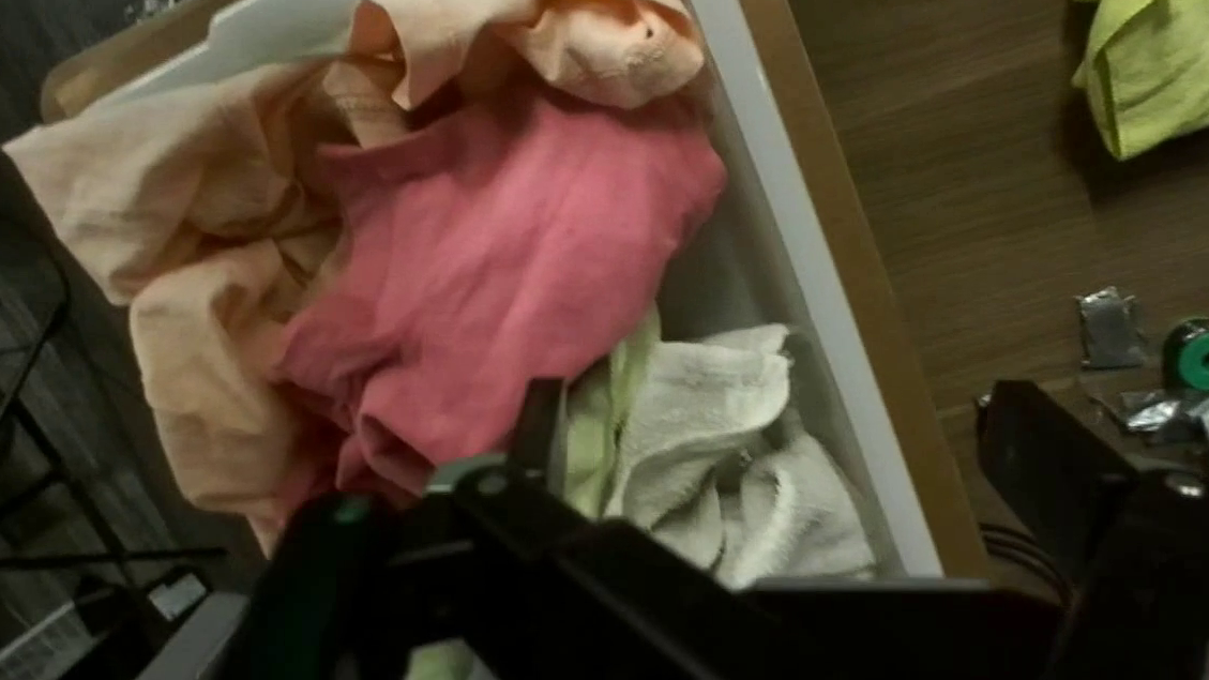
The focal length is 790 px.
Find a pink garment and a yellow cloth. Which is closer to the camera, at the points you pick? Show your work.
Pink garment: at (525, 210), depth ≈ 28.6 cm
Yellow cloth: at (1191, 55), depth ≈ 49.0 cm
Depths: 28.6 < 49.0
Closer: pink garment
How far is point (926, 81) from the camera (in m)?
0.582
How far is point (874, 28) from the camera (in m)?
0.574
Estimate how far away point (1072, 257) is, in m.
0.613
